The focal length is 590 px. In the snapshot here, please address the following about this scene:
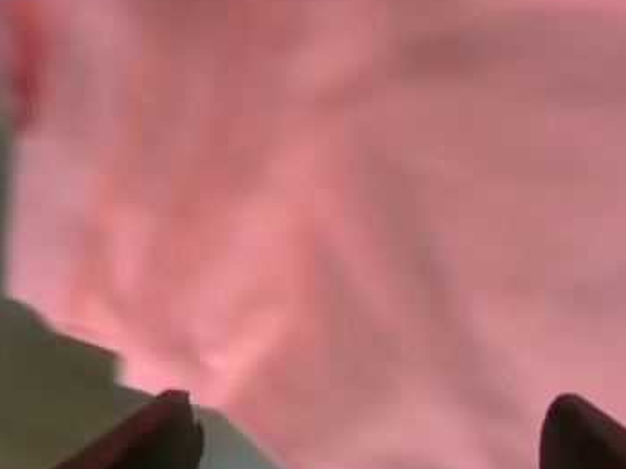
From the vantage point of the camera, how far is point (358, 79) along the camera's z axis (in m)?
0.171

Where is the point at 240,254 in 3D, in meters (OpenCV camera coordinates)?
(-0.024, 0.007, 0.203)

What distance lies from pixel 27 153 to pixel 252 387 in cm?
11.1

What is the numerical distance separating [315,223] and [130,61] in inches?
2.96

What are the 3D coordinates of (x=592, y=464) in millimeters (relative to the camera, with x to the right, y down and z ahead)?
(36, 30, 74)

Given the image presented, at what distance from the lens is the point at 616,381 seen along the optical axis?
7.91 inches

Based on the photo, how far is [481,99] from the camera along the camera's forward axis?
0.168 m

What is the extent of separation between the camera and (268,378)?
0.220m

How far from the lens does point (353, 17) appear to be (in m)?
0.163

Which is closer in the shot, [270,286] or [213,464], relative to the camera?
[270,286]

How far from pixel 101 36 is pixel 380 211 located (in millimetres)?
99

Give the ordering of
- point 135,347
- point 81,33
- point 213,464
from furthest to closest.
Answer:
point 213,464 > point 135,347 > point 81,33

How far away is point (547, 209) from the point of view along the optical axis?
17.9 cm

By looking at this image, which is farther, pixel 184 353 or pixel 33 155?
pixel 184 353

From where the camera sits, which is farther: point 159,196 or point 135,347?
point 135,347

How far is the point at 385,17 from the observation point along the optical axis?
0.532 ft

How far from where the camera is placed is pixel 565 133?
0.169m

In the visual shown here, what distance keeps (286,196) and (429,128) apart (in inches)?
2.00

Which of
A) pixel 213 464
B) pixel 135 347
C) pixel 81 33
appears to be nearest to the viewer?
pixel 81 33

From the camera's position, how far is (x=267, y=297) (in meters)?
0.209

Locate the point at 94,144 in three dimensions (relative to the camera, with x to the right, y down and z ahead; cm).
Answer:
(-6.9, -2.9, 19.1)

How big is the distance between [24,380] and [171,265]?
82 mm

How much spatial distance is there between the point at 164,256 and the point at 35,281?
5.0cm
